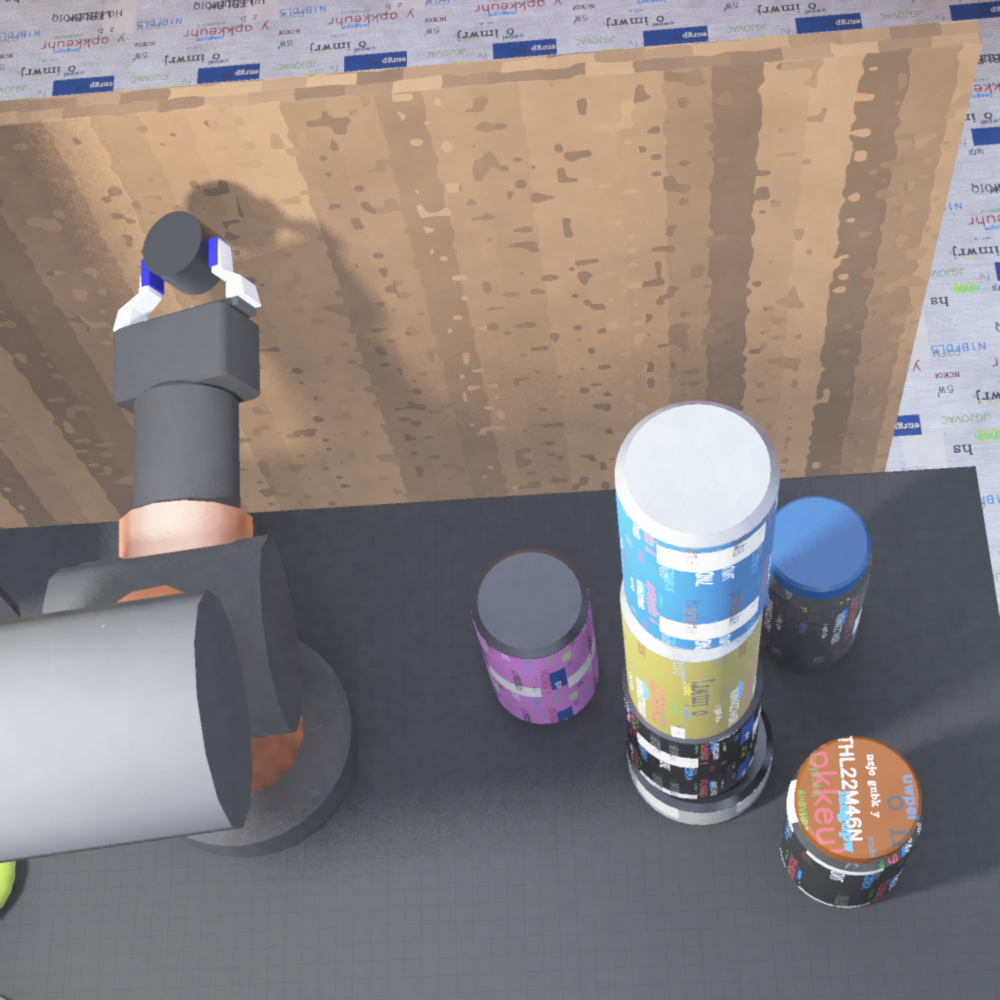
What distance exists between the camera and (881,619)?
1.075 metres

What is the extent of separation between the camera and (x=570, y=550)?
111.5cm

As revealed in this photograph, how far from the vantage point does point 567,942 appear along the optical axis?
1008mm

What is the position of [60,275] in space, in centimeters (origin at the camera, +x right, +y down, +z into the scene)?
(-31.8, -16.2, 126.5)

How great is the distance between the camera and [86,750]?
27.56 inches

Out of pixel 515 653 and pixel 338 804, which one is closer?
pixel 515 653

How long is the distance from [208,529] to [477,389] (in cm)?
46.0

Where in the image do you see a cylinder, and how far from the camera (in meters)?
[181, 252], 1.089 meters

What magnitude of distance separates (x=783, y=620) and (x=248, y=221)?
0.475 m

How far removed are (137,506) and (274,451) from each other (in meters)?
0.491

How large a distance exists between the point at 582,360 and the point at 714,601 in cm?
67.1

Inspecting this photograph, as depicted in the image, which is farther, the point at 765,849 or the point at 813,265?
the point at 813,265

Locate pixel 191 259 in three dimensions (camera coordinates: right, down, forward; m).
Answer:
(-0.191, -0.149, 1.084)

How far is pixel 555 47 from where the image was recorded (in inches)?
80.89

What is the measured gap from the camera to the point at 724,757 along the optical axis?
3.079 feet

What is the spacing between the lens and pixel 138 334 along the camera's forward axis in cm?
107.5

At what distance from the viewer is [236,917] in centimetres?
103.3

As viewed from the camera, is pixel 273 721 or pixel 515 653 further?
pixel 515 653
